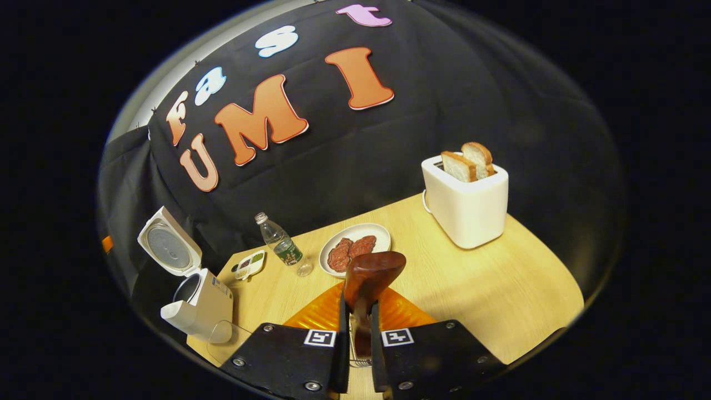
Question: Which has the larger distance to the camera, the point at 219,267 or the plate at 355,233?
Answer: The point at 219,267

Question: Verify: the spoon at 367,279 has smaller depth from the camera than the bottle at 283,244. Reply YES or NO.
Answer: YES

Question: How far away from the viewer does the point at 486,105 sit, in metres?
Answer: ~0.449 metres

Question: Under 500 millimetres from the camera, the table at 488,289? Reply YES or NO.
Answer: YES

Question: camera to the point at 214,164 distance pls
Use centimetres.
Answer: ~62.1 centimetres

